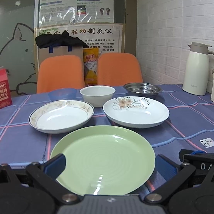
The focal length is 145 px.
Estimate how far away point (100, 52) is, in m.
1.403
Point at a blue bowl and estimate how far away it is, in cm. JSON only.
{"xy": [62, 93], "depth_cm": 46.8}
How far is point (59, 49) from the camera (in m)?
1.120
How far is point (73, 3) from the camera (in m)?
1.063
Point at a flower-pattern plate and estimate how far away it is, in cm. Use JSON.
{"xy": [136, 112], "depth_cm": 42.3}
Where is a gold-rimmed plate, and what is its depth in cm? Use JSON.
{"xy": [61, 118], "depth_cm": 37.7}
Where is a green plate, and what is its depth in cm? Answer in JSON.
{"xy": [103, 159], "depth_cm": 25.2}
